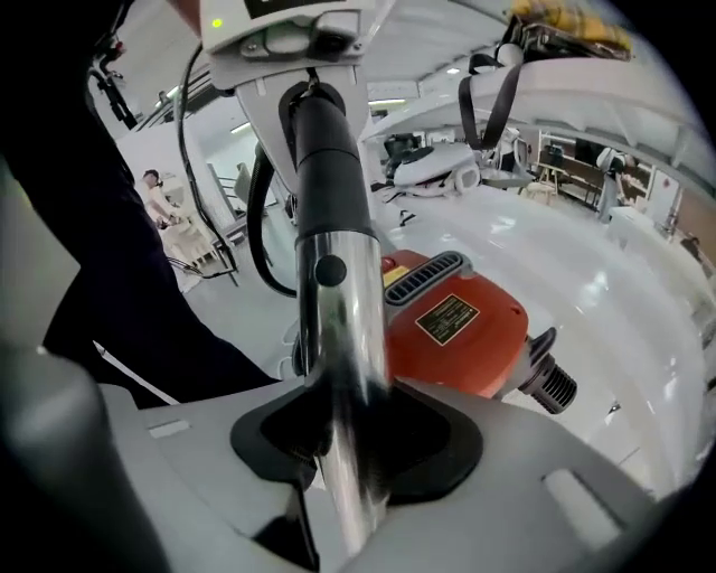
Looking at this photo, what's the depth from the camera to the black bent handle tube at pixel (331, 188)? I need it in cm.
8.8 centimetres

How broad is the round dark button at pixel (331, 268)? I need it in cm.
1.5 centimetres

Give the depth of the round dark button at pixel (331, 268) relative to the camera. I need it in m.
0.078 metres

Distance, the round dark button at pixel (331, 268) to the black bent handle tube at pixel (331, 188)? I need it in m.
0.049 metres

